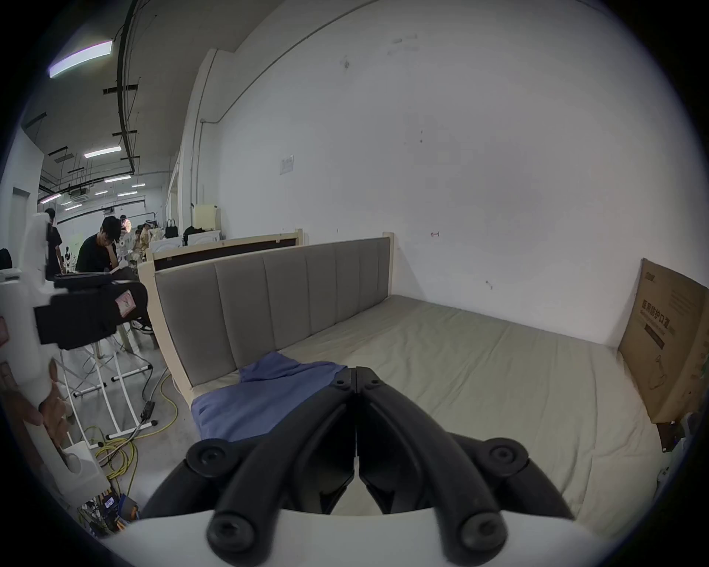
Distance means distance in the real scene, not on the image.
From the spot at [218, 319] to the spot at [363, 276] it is 68.1 cm.
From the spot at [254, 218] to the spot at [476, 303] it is 239.8 cm.
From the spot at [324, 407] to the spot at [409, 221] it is 119.2 cm.
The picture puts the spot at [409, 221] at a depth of 114.3 cm.
